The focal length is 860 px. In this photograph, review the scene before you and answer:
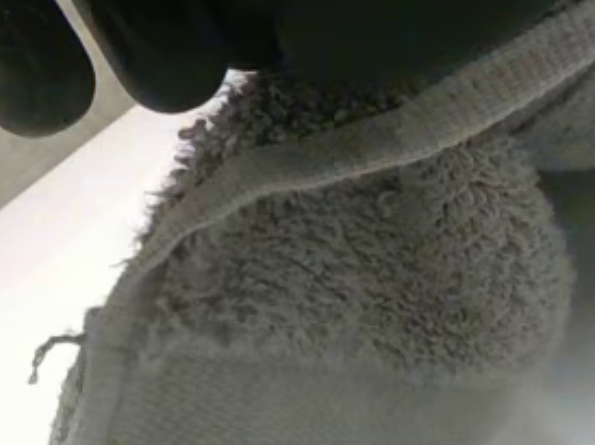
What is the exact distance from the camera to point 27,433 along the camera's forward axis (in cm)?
43.4

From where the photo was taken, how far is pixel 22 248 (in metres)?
0.621

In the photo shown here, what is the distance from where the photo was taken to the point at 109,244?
0.565m

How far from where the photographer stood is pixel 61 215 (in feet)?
2.053

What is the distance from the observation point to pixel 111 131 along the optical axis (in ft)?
2.241

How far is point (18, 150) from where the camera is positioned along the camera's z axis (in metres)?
0.682

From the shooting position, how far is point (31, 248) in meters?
0.613

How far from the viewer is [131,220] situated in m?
0.573
